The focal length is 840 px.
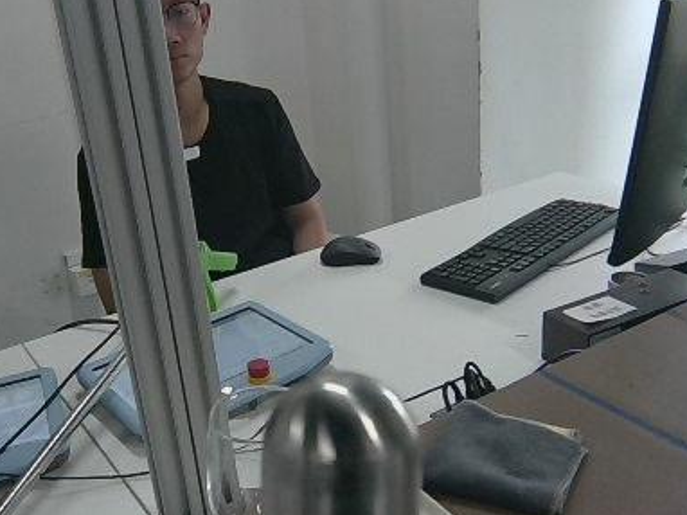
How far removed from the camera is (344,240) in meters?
1.505

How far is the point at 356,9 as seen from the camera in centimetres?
271.8

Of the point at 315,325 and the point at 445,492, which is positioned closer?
the point at 445,492

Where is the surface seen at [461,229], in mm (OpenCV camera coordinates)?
(218, -51, 1580)

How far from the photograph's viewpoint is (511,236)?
146.6cm

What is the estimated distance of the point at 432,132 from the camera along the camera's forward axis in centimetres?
265.1

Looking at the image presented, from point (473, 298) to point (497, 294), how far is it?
0.118 feet

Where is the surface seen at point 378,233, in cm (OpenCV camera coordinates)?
(6.6, -4.6, 159.7)

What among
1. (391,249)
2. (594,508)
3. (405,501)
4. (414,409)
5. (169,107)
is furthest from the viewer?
(391,249)

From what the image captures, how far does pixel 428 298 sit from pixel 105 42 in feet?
2.836

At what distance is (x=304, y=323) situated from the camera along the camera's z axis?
1265mm

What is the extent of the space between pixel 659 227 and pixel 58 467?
31.66 inches

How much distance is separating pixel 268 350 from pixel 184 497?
0.485 meters

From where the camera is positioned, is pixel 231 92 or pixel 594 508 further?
pixel 231 92

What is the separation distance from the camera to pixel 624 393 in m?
0.832

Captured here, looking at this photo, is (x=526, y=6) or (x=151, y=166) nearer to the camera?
(x=151, y=166)

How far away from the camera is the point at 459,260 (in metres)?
1.396

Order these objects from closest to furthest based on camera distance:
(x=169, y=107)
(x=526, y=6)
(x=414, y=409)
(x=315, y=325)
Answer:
(x=169, y=107), (x=414, y=409), (x=315, y=325), (x=526, y=6)

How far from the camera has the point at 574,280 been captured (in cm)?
133.0

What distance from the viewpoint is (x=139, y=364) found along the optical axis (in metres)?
0.600

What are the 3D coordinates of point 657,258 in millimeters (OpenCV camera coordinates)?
(453, 2, 1253)

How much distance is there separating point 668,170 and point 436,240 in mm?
534

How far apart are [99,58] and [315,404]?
1.489 ft
